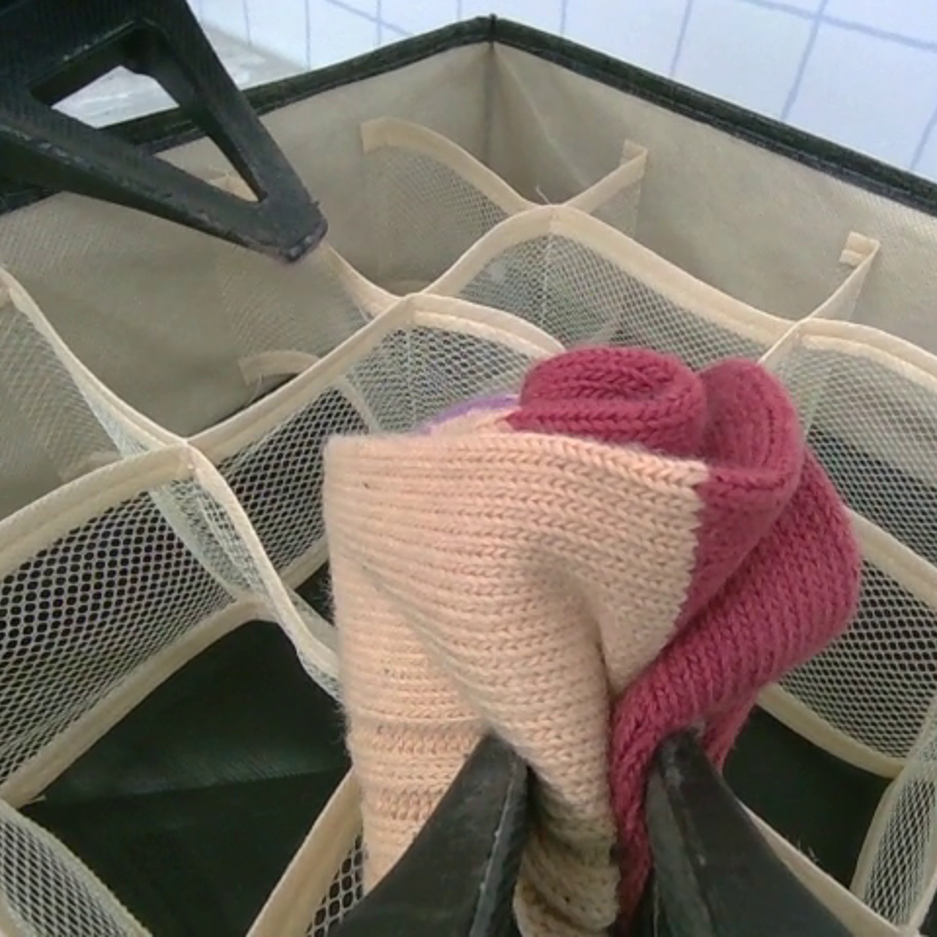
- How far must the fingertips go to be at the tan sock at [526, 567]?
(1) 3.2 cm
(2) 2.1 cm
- (1) 3.2 cm
